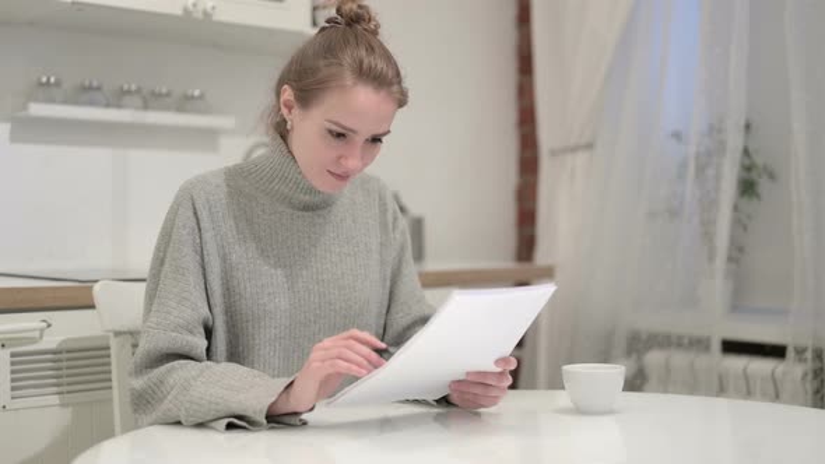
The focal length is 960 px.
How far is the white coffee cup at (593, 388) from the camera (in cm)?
127.0
